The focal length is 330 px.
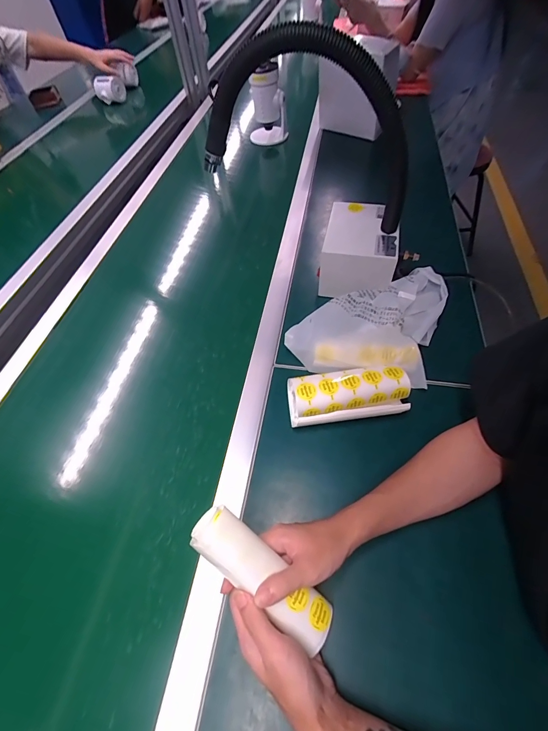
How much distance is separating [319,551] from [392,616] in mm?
113

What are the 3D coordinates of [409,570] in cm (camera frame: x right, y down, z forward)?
(15.2, 22.9, 36.7)

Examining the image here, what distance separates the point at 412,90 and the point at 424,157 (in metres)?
0.338

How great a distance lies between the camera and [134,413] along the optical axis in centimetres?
52.3

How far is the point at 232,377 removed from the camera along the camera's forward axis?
54.7 cm

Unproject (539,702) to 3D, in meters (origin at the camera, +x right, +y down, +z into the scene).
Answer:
(0.248, 0.315, 0.307)

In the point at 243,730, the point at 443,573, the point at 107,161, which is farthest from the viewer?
the point at 107,161

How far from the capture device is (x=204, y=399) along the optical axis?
53.0 cm

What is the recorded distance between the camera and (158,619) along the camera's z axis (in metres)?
0.372

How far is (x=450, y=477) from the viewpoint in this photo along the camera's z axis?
0.382 meters

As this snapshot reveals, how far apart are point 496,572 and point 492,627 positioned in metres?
0.052

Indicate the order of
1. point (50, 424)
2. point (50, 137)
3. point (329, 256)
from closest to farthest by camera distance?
1. point (329, 256)
2. point (50, 424)
3. point (50, 137)

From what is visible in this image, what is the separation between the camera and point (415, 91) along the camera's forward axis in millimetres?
1086

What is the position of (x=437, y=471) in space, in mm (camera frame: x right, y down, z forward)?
(191, 123, 383)

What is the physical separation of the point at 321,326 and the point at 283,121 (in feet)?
2.787

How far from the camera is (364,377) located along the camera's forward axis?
467 mm

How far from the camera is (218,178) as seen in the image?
1.637 meters

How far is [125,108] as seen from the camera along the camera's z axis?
1.385 metres

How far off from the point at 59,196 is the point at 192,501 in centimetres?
195.3

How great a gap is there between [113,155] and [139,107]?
0.267 metres

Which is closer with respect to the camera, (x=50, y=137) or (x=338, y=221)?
(x=338, y=221)

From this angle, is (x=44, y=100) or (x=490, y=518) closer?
(x=490, y=518)

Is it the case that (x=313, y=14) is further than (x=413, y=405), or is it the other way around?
(x=313, y=14)
